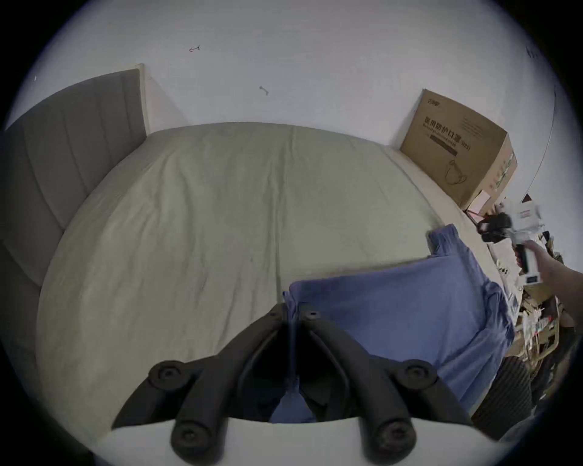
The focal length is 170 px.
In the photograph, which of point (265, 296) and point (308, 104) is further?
point (308, 104)

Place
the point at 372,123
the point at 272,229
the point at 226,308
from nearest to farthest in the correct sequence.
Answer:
the point at 226,308
the point at 272,229
the point at 372,123

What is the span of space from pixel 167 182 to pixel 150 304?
280 mm

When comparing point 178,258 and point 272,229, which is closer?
point 178,258

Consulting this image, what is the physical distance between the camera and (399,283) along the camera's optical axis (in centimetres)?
22.2

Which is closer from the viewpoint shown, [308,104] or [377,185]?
[377,185]

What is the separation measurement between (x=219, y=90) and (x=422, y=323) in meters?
1.007

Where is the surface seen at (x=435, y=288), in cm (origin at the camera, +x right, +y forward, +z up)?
(25.3, 22.5, -9.7)

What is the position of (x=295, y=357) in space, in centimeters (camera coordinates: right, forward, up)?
(0.2, 8.5, -7.4)

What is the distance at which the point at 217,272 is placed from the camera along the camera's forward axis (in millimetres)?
209

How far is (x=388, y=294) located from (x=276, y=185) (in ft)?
0.959

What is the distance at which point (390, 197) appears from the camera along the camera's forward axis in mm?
421

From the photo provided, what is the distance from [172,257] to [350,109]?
992mm

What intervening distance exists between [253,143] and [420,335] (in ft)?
2.077

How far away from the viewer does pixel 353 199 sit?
374 mm

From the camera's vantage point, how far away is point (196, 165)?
375mm

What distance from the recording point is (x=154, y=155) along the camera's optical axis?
40.1cm

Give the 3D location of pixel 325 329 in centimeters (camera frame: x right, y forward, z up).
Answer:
(1.7, 7.5, -4.7)

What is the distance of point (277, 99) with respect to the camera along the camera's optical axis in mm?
649

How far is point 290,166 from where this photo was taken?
0.427m

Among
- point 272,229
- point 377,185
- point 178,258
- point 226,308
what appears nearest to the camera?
point 226,308

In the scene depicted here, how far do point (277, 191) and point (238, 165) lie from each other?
0.466 ft

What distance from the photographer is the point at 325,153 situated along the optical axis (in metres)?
0.535
